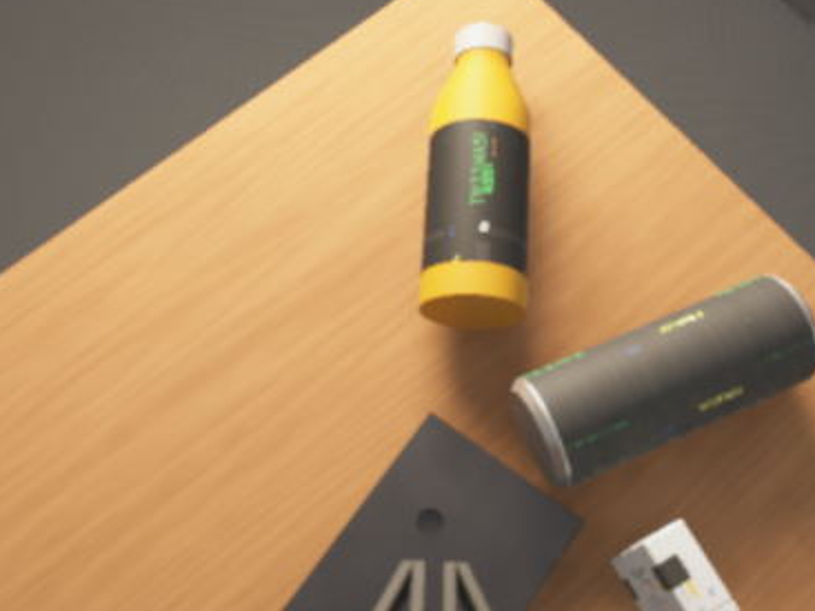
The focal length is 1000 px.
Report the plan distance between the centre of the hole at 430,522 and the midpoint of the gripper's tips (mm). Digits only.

46

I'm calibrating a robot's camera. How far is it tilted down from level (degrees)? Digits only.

70

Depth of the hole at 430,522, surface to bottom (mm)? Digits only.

3

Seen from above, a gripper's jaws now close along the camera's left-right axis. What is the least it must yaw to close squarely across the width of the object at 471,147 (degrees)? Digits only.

4

